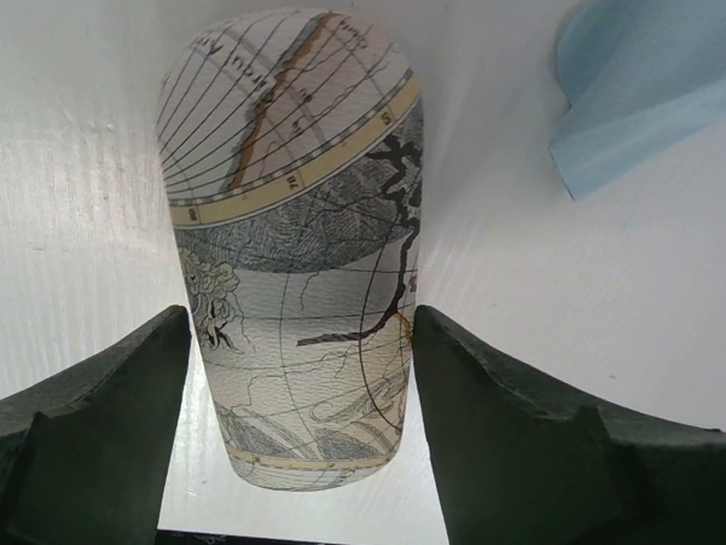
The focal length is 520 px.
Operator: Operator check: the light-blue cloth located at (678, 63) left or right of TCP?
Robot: Hmm, right.
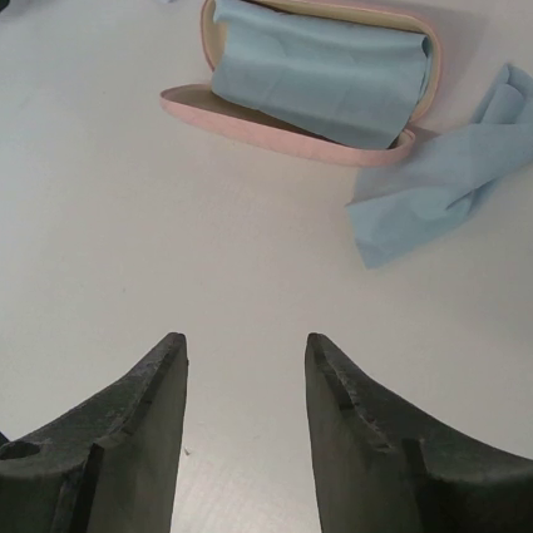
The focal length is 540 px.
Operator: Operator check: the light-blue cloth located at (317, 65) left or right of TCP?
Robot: Hmm, right.
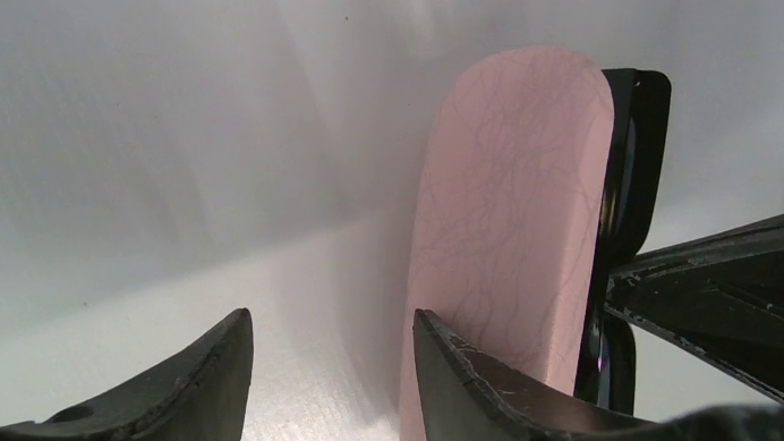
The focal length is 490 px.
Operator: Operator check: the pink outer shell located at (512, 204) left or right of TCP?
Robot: Hmm, right.
